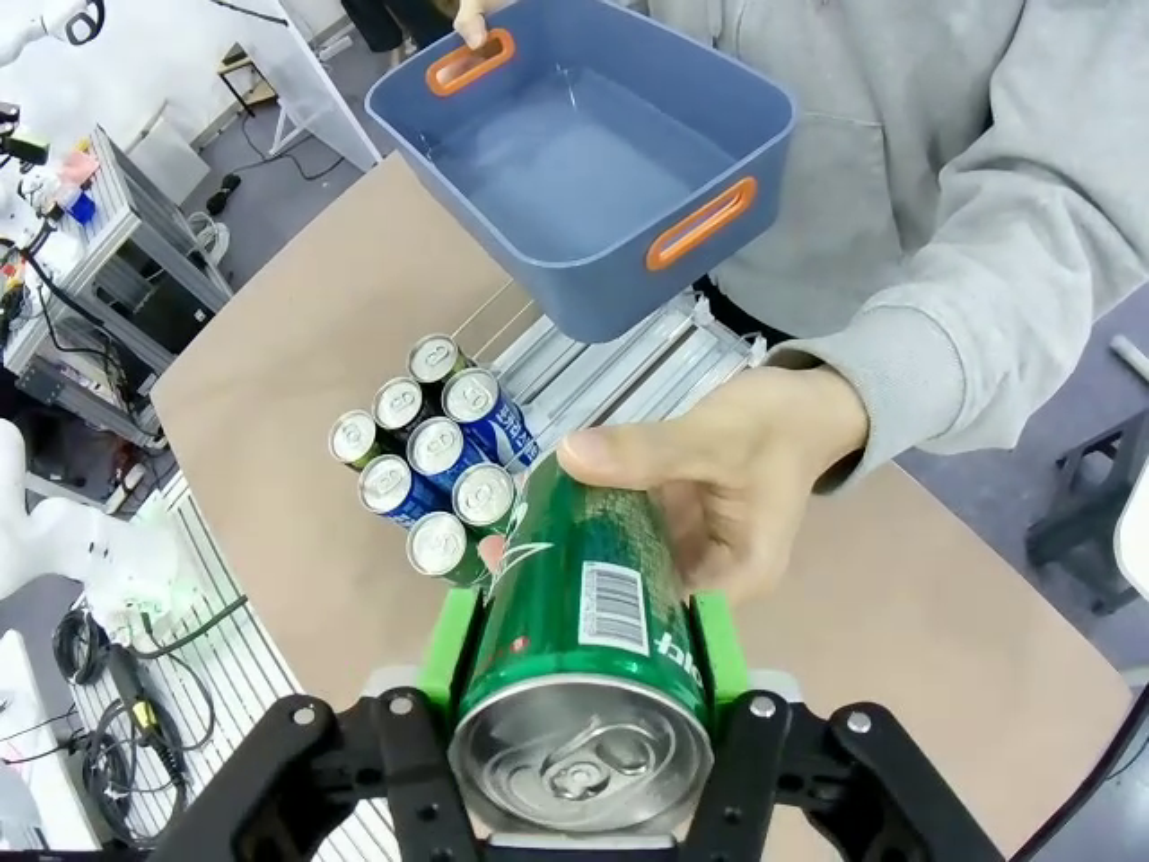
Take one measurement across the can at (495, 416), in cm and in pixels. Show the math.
Actual size: about 4.7 cm
Opposite edges: (473, 439), (511, 401)
Size in pixels = sqrt((511 - 473)^2 + (439 - 401)^2) = 54 px
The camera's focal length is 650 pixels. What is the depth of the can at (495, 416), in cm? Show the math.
Depth = focal length * actual size / size in pixels = 650 * 4.7 / 54 = 56.6 cm
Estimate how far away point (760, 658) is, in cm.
54.3
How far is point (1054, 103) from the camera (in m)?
0.28
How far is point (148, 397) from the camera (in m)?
1.80
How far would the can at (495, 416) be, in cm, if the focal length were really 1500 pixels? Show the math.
Depth = focal length * actual size / size in pixels = 1500 * 4.7 / 54 = 130.6 cm
